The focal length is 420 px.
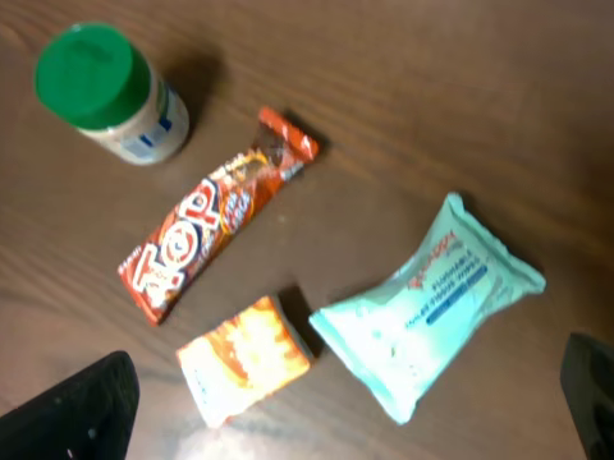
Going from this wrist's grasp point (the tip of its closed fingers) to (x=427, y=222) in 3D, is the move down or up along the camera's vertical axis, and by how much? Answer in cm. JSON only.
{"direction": "up", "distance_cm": 3.9}

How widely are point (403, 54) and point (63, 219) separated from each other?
0.298 meters

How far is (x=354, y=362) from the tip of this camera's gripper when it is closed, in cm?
16.7

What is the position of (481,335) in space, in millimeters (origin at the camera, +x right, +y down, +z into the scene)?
(114, 69, 262)

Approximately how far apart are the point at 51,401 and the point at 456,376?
242 mm

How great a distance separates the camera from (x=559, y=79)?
0.293 m

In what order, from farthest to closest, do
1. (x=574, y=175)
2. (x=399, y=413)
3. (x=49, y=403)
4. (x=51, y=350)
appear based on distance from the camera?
1. (x=51, y=350)
2. (x=574, y=175)
3. (x=399, y=413)
4. (x=49, y=403)

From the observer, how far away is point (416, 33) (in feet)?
1.061

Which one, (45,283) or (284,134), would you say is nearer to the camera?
(284,134)

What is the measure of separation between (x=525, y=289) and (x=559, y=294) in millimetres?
35

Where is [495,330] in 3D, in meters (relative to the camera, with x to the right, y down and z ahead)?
(0.123, 0.065, 0.261)

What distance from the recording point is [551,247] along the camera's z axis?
10.48 inches

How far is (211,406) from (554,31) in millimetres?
363

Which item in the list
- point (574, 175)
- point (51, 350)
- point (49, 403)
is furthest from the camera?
point (51, 350)

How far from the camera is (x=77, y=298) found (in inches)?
12.69

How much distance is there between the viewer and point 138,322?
12.15 inches

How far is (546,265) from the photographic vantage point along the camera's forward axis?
0.264m

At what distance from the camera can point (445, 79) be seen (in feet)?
1.015

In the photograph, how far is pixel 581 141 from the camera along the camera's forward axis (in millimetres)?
279

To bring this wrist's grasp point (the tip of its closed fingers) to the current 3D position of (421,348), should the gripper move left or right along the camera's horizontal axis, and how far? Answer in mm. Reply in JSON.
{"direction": "right", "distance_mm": 60}

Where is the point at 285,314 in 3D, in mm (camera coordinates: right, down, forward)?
(-14, 59, 289)

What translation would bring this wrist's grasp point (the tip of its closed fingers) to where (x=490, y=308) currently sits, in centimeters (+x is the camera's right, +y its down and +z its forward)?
(10.2, 1.3, 14.5)

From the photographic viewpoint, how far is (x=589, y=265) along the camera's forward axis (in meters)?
0.259

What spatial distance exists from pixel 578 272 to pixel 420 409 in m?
0.138

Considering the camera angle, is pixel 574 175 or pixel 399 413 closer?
pixel 399 413

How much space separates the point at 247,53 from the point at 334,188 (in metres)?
0.142
